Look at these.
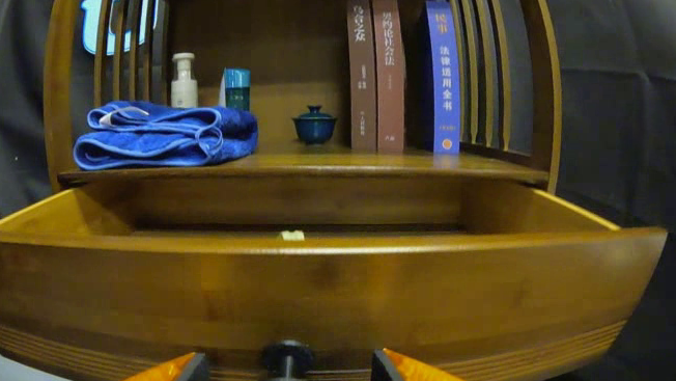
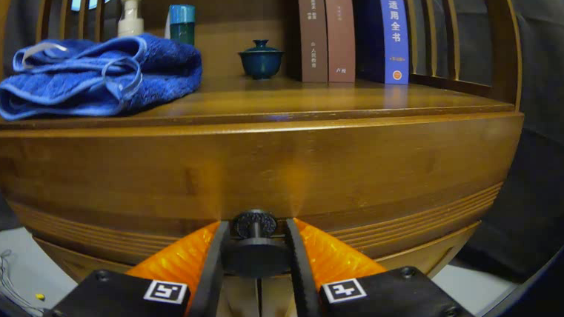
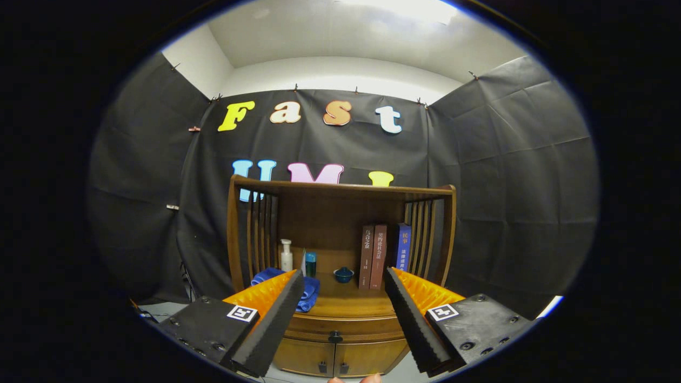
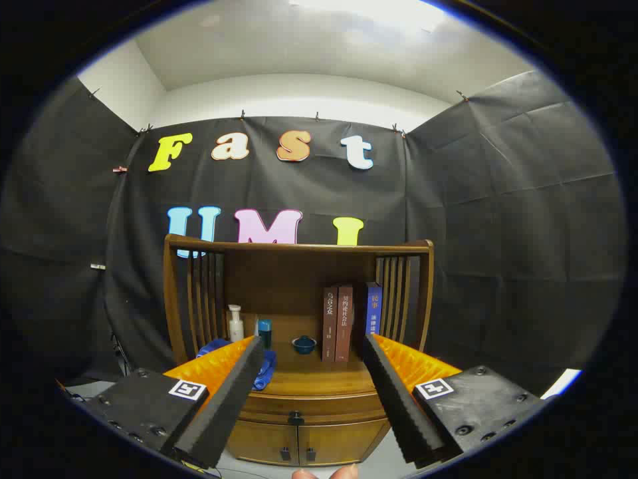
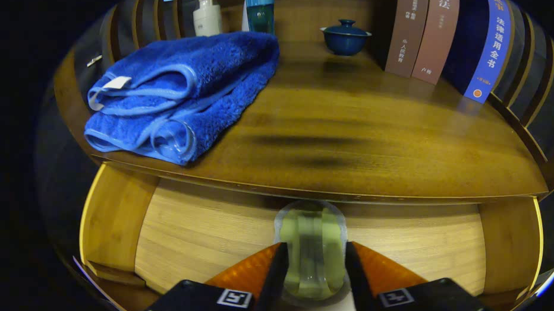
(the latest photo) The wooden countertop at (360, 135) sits 13 cm from the camera.
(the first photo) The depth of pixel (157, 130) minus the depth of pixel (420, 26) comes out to -19 cm.
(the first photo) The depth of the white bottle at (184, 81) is 47 cm.
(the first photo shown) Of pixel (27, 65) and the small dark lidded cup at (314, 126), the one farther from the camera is pixel (27, 65).
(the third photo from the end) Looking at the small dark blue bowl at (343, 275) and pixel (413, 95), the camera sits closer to the small dark blue bowl at (343, 275).
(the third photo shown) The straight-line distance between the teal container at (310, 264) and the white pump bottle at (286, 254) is 9 cm.
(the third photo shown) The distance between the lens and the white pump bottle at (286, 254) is 55 cm.
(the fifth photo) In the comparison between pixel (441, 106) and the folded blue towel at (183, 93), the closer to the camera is the folded blue towel at (183, 93).
